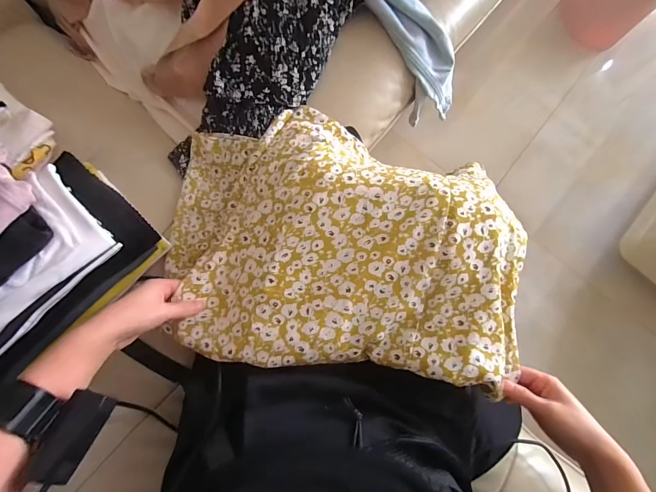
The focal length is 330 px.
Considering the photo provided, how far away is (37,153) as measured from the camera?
46.7 cm

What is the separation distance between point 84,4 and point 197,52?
0.842 feet

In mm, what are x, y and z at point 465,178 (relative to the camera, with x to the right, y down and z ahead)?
(187, -92, 449)

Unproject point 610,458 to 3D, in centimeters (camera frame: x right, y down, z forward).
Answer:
(29.0, 21.7, 33.7)

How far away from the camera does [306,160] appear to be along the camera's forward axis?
42.5cm

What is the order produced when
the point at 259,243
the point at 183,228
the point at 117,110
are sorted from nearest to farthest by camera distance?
the point at 259,243 → the point at 183,228 → the point at 117,110

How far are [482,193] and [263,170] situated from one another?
290 millimetres

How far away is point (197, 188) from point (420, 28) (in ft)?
1.385

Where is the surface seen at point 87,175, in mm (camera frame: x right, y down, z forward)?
(-322, -94, 442)

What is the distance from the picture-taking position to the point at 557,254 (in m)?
0.916

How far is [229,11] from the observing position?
442mm

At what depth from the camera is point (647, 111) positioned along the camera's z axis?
111.1cm

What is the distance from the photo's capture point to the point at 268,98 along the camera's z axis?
18.47 inches

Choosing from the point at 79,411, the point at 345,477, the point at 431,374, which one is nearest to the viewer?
the point at 79,411

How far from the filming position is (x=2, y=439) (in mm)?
263

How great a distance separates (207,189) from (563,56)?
1217 mm

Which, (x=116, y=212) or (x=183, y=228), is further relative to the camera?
(x=183, y=228)

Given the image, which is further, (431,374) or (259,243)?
(259,243)

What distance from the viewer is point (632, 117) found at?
45.00 inches

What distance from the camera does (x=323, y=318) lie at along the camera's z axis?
15.19 inches

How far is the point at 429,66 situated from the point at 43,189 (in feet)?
1.879

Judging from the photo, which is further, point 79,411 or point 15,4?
point 15,4

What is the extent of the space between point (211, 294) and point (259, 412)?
156mm
